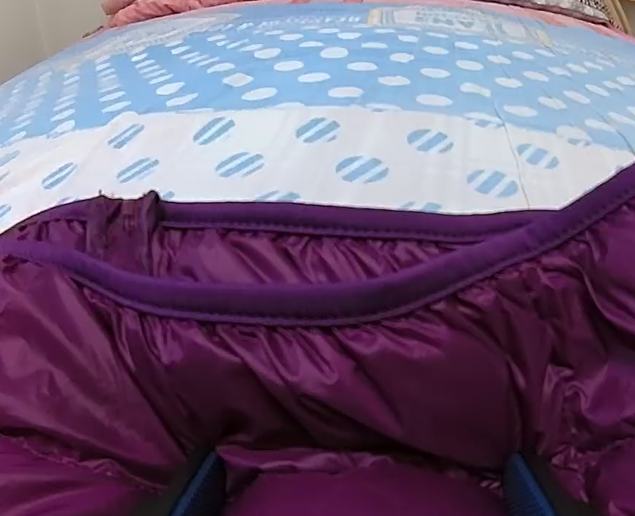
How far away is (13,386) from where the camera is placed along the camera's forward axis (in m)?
0.10

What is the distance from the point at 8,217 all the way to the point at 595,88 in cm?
56.5

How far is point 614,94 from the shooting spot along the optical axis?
40.5 centimetres

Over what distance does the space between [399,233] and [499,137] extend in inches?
8.31

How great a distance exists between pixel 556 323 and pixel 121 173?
0.27 meters

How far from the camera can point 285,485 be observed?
0.09 metres

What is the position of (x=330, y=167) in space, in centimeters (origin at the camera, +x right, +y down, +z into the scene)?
(0.7, -5.2, 25.5)

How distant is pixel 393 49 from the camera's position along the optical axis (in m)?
0.48

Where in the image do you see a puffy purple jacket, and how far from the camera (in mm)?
[374, 368], 100 mm

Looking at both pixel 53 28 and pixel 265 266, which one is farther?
pixel 53 28

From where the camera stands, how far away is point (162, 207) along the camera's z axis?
0.451 ft

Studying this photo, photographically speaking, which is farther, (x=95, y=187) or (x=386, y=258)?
(x=95, y=187)

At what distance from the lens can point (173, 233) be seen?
131mm

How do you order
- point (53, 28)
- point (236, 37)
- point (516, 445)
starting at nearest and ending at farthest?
point (516, 445)
point (236, 37)
point (53, 28)

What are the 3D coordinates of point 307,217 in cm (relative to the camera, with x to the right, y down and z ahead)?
(-0.3, -1.2, 12.6)

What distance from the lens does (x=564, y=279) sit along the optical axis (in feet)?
0.34

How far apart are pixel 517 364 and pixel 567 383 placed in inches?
0.66

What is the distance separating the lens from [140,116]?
36.1cm
